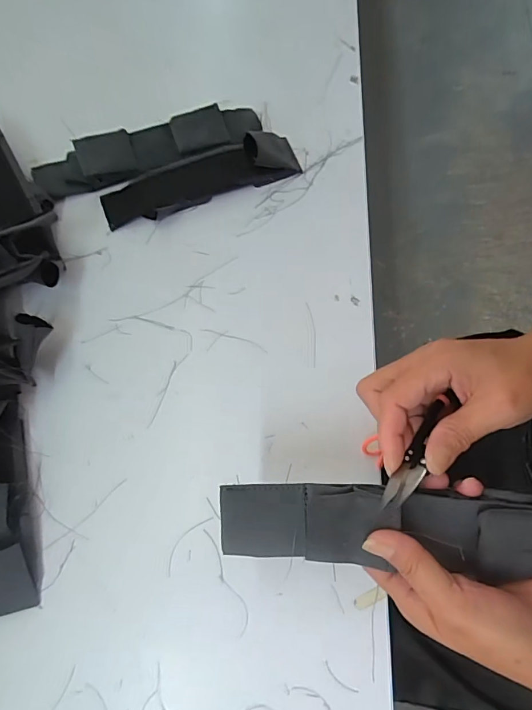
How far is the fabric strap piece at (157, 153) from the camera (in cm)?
43.3
